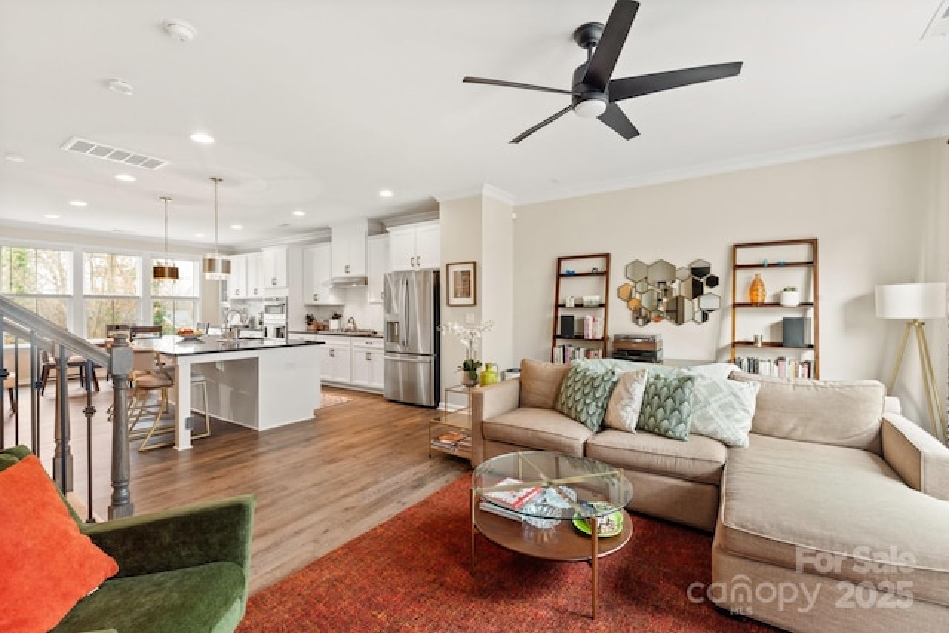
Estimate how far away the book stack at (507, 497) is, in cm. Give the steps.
Opposite edges: (479, 507), (542, 488)
True size ≈ 32.0 cm
Size in pixels = √((542 - 479)² + (507 - 488)²) = 66 px
Focal length ≈ 420 px
Depth = focal length · true size / size in pixels = 420 · 32.0 / 66 = 203.6 cm
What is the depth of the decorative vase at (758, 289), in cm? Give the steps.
Opposite edges: (756, 273), (756, 305)
True size ≈ 29.2 cm
Size in pixels = 305 - 273 = 32 px
Depth = focal length · true size / size in pixels = 420 · 29.2 / 32 = 383.2 cm
